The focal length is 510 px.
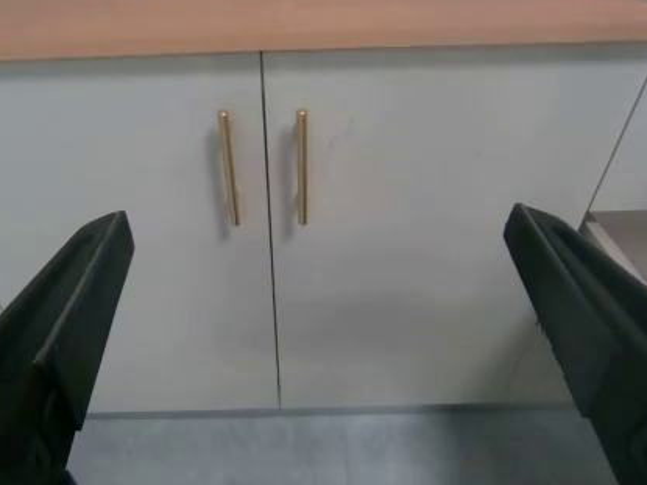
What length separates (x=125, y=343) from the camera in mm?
755

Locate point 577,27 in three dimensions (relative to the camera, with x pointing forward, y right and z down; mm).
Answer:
(487, 231, -197)

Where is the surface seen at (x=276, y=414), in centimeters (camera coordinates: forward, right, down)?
(99.9, -9.6, 33.9)

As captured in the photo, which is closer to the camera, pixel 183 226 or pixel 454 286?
pixel 183 226

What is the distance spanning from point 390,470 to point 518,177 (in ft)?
1.969

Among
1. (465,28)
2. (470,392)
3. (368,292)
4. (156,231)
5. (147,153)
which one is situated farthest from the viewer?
(470,392)

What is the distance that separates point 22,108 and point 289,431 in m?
0.733

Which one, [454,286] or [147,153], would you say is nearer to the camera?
[147,153]

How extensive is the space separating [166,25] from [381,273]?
40.1 centimetres

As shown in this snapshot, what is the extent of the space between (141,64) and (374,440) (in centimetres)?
78.7

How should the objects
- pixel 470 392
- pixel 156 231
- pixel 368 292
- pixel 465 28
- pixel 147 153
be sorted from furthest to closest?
pixel 470 392
pixel 368 292
pixel 156 231
pixel 147 153
pixel 465 28

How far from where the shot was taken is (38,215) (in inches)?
23.23

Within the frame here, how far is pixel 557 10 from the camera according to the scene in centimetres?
52.2

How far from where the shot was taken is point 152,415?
98.2cm

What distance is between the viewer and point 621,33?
0.493m

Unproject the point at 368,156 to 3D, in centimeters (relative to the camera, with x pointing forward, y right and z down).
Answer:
(57.3, 4.7, -9.5)

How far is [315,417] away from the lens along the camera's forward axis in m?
1.002

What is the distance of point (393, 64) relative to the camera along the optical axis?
1.650 feet

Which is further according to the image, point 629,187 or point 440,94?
point 629,187

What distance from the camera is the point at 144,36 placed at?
45.8 centimetres

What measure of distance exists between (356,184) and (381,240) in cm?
9.6

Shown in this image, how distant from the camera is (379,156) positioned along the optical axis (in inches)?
22.61

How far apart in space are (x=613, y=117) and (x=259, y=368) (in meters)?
0.591
